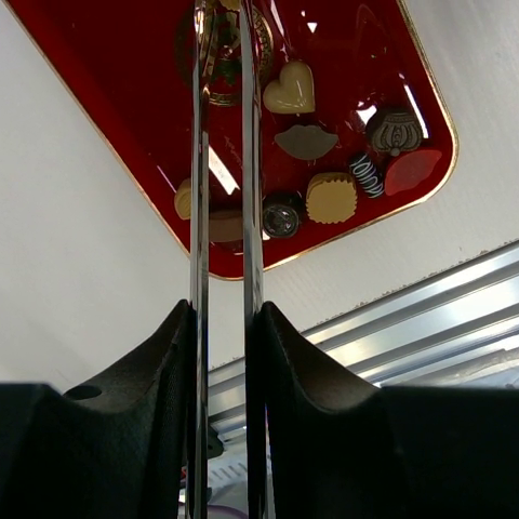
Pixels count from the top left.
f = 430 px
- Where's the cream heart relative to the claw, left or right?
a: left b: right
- b: right
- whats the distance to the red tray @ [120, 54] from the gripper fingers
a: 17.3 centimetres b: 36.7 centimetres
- a: 17.3 centimetres
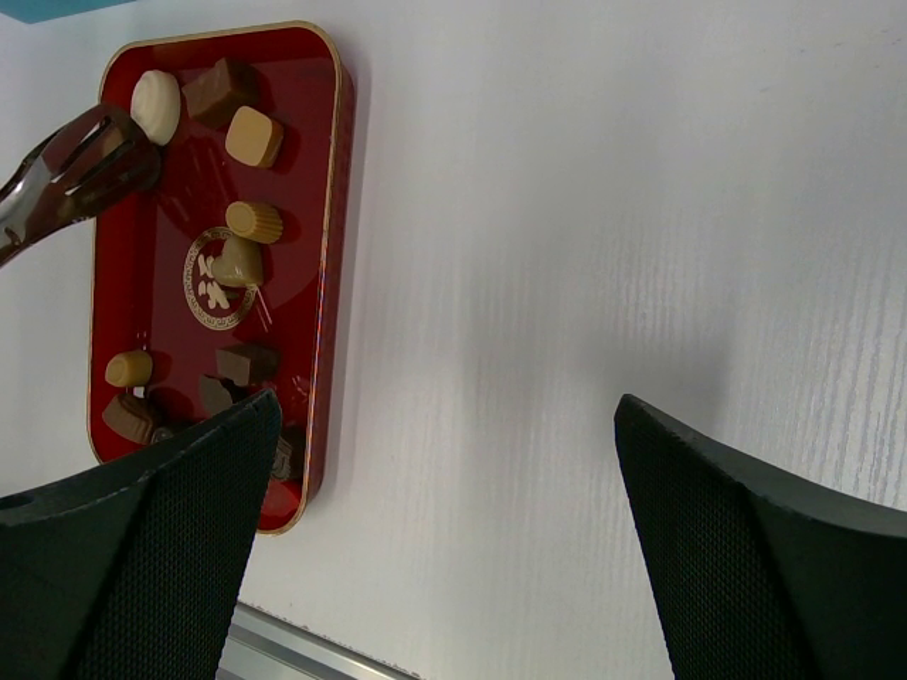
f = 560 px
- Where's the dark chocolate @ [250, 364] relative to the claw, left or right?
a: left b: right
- a: left
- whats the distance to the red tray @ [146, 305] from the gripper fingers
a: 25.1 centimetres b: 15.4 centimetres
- a: 25.1 centimetres
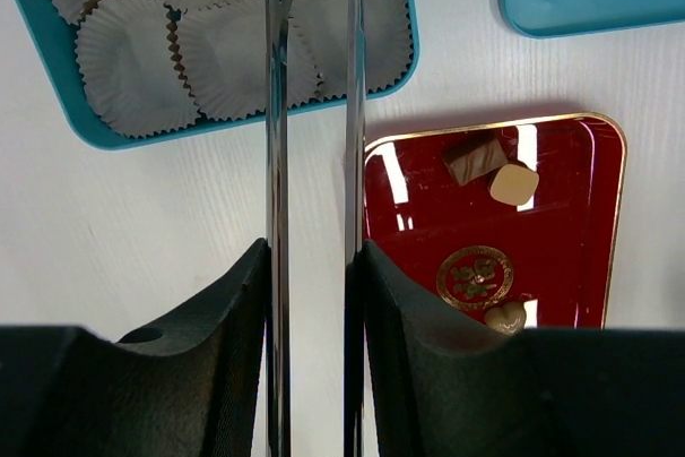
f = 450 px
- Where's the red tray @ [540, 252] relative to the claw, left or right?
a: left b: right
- b: right
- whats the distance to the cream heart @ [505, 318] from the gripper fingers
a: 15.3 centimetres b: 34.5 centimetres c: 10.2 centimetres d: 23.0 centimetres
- d: 23.0 centimetres
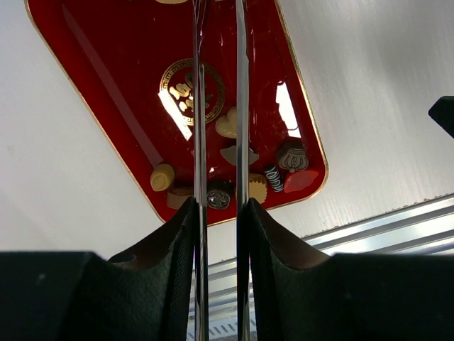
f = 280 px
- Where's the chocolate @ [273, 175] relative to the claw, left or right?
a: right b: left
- a: right
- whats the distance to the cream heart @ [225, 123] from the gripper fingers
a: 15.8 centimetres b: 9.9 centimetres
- b: 9.9 centimetres
